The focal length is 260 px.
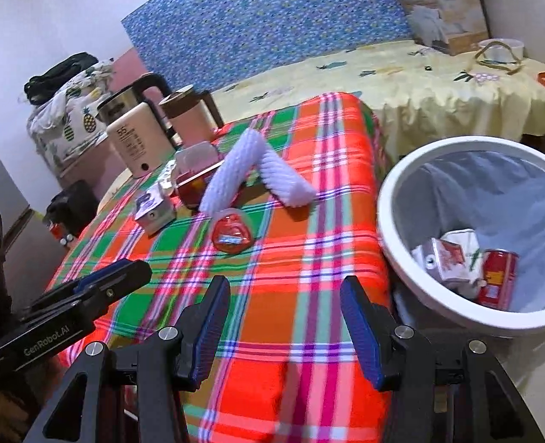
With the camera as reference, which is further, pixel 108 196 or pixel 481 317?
pixel 108 196

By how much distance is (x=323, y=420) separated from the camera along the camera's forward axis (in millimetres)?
117

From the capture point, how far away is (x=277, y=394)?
0.139 m

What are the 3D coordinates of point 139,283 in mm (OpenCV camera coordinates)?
(-95, 44, 166)

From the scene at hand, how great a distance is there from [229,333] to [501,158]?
13.68 inches

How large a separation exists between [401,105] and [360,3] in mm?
1055

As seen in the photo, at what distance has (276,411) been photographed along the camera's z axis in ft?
0.427

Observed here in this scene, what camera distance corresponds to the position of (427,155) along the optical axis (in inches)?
9.90

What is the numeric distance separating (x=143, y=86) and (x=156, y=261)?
1.501 ft

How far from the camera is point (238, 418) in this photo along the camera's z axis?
0.133 metres

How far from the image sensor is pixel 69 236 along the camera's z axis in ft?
3.508

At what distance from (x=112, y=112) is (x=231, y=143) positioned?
1.029 ft

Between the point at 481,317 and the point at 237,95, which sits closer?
the point at 481,317

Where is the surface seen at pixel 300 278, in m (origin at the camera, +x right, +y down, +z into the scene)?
(0.022, 0.045, 0.203)

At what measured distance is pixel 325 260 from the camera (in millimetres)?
206

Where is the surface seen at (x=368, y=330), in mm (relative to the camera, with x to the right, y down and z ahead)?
(31, 36, 76)

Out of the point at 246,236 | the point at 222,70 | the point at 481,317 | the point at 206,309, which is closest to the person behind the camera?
the point at 206,309

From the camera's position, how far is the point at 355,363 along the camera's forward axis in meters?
0.137

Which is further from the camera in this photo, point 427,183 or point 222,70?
point 222,70

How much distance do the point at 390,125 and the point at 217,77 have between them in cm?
125.5

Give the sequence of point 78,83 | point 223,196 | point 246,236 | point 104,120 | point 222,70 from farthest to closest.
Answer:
point 222,70 > point 78,83 > point 104,120 > point 223,196 > point 246,236

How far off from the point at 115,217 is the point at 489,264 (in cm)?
61.0

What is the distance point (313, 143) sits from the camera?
14.09 inches
